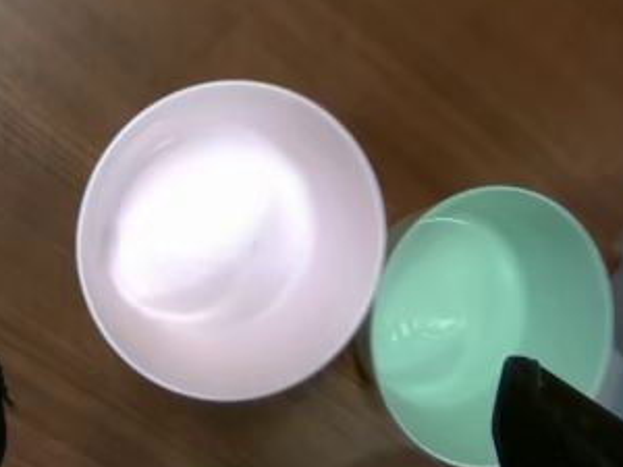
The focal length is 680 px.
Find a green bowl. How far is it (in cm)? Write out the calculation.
Location: (495, 275)
Opposite edges: (382, 398), (592, 242)
Apparent span = sqrt((592 - 382)^2 + (398 - 242)^2) = 262 px
Actual span ≈ 11.9 cm
Depth = focal length * actual span / apparent span = 680 * 11.9 / 262 = 30.9 cm
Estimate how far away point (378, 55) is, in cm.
32.4
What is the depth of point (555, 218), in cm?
30.4
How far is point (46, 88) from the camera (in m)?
0.279
